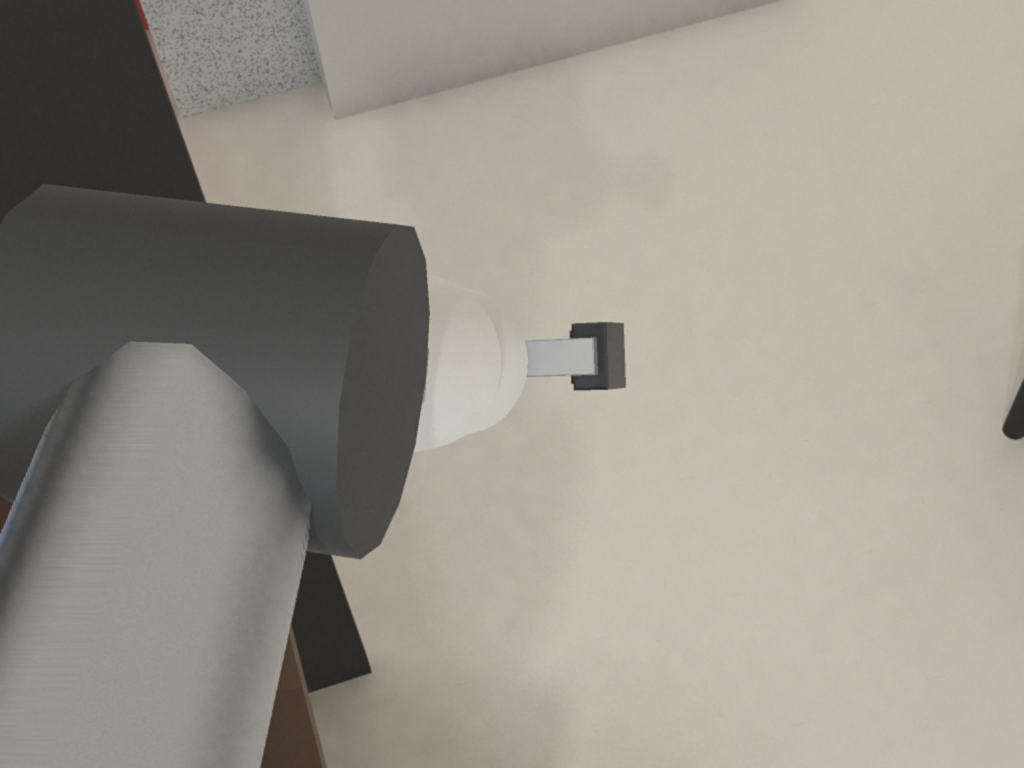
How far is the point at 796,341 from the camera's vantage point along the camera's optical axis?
181.2cm

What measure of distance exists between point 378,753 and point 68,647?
4.297 feet

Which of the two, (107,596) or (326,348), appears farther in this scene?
(326,348)

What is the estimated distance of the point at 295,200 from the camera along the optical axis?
78.81 inches

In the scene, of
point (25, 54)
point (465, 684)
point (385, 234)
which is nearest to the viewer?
point (385, 234)

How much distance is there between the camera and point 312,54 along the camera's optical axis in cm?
208.6

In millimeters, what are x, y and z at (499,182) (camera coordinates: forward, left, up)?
(1999, 18, 290)

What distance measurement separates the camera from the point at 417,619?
1.620 metres

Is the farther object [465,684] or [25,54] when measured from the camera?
[465,684]

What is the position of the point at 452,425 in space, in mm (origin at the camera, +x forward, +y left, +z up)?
(487, 21, -15)

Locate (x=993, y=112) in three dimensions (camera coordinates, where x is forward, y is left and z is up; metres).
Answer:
(2.021, -0.700, 0.394)

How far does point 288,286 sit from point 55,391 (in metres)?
0.064

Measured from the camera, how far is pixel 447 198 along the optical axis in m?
1.987

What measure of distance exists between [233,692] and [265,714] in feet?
0.050

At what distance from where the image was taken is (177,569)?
11.53 inches

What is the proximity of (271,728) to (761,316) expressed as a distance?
128.2cm

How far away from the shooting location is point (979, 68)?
2.073 m

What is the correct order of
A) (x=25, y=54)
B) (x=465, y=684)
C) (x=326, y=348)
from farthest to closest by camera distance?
(x=465, y=684)
(x=25, y=54)
(x=326, y=348)

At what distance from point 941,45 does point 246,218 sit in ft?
6.376

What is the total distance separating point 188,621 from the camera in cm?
28.6

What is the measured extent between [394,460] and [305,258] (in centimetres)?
7.4

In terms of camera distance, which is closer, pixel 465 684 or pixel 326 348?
pixel 326 348

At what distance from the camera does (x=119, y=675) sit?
0.271 metres
